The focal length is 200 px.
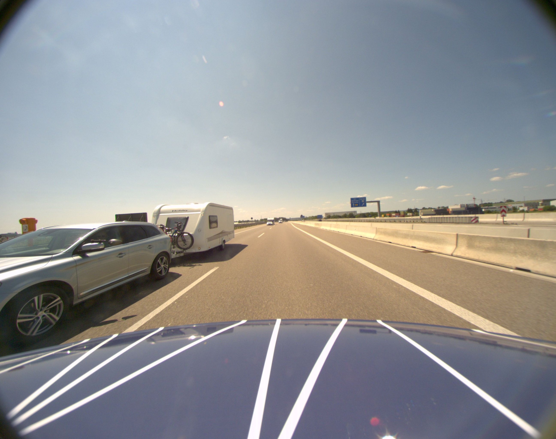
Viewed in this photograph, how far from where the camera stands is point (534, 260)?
476cm

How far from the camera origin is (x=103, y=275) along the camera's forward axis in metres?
3.70

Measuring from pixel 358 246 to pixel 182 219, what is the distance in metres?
9.03

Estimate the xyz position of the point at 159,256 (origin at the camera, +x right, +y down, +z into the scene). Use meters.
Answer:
(-3.27, 0.95, 5.35)

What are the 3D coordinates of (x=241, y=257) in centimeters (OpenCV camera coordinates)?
(-172, 165, 889)

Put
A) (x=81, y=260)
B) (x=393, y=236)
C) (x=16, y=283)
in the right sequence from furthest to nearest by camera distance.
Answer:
(x=393, y=236) → (x=81, y=260) → (x=16, y=283)

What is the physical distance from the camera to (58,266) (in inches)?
121

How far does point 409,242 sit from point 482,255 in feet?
11.6

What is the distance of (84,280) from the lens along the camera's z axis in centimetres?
329

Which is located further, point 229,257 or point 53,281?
point 229,257

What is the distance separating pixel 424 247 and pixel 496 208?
2363 cm

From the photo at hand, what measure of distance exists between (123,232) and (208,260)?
424cm

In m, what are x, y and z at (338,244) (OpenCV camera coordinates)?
(3.65, 1.42, 12.08)

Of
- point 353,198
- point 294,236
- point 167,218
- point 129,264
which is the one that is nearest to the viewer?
point 129,264

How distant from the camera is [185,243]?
293 inches

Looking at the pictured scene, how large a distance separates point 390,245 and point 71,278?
488 inches

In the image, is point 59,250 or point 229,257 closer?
point 59,250

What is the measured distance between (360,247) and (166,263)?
30.6ft

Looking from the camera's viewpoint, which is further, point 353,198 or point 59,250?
point 353,198

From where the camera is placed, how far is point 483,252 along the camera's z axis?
6.01 meters

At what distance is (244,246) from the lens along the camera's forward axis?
41.4 ft

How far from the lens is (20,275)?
2.70m

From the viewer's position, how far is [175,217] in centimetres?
838
